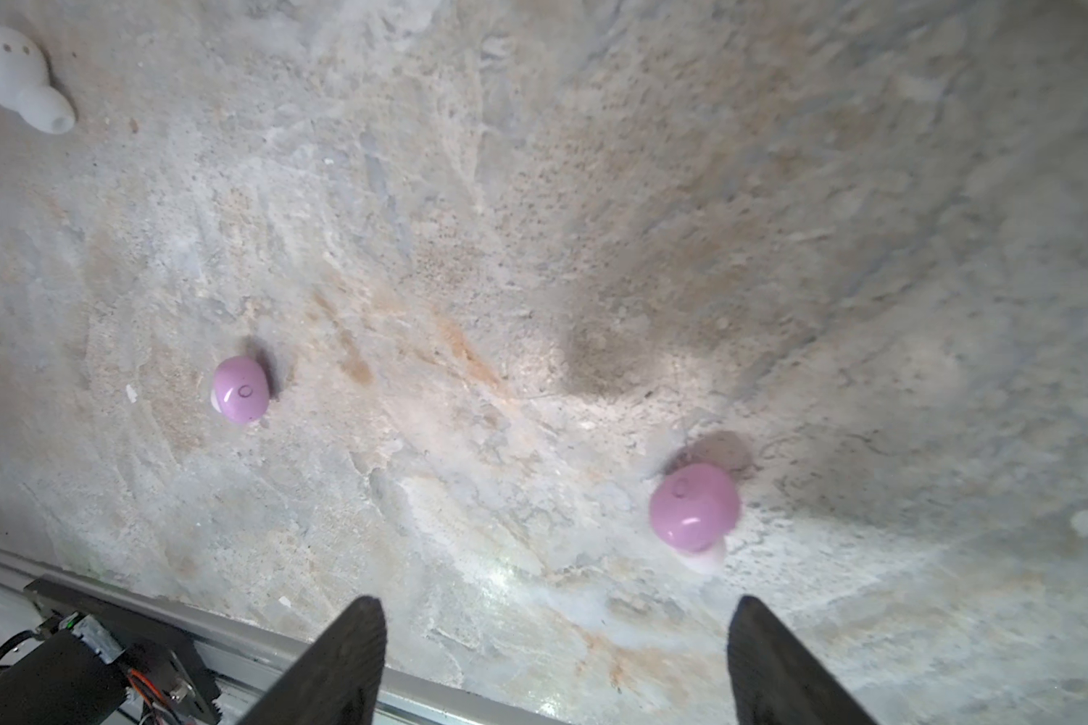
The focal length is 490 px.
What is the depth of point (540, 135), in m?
0.100
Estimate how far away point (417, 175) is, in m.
0.115
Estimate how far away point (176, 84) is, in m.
0.133
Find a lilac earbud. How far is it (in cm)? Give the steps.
Location: (694, 506)
Edges: (671, 548), (724, 469)
Size in pixels = √((724 − 671)² + (548 − 469)²) = 95 px
Physical size ≈ 2.0 cm
Distance from the camera = focal length × physical size / size in pixels = 490 × 2.0 / 95 = 10.3 cm
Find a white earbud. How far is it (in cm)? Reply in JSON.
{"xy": [19, 79], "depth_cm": 14.3}
